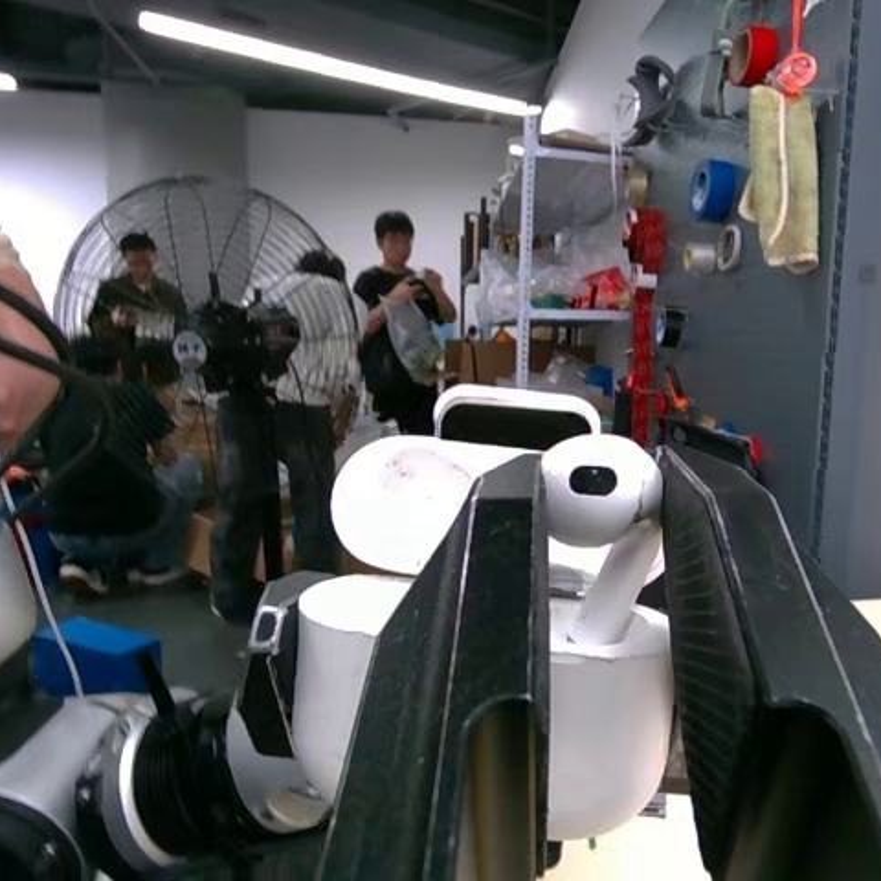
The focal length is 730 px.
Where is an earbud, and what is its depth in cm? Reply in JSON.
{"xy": [599, 490], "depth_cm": 9.5}
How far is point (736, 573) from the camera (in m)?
0.066
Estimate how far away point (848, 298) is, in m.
1.072
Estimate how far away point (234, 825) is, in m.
0.270
